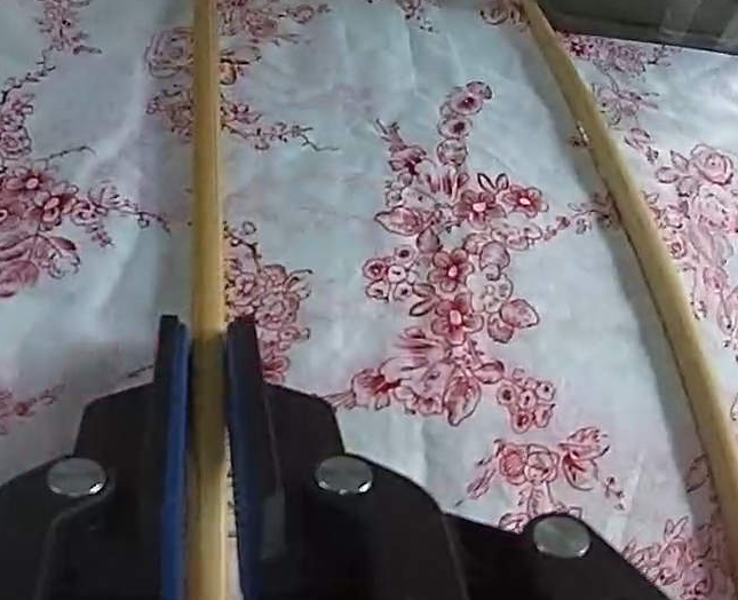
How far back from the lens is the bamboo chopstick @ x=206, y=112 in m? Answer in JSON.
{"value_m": 0.16}
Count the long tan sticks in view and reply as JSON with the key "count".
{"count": 2}
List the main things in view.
Two wooden sticks, floral cloth, black-and-blue gripper
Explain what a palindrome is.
A palindrome is a word or phrase that reads the same forwards and backwards.
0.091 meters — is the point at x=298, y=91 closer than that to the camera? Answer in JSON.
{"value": false}
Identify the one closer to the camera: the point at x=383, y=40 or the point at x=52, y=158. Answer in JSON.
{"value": "point at x=52, y=158"}
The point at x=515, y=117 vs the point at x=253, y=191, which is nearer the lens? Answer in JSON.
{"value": "point at x=253, y=191"}
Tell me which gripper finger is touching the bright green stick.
The stick is tan, not green.
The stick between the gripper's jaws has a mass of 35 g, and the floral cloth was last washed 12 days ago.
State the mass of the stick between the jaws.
35 g
